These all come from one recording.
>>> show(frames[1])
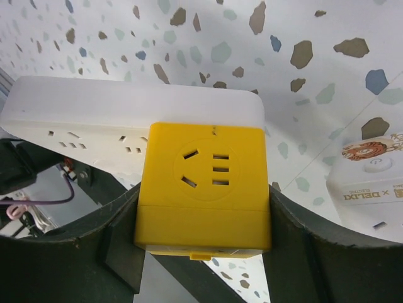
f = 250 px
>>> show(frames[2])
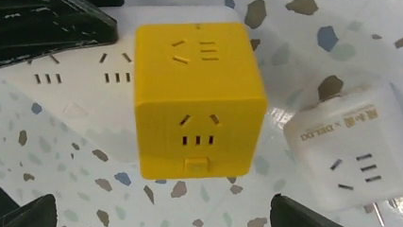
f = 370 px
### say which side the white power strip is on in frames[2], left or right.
left

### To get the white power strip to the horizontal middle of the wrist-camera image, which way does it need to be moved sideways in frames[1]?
right

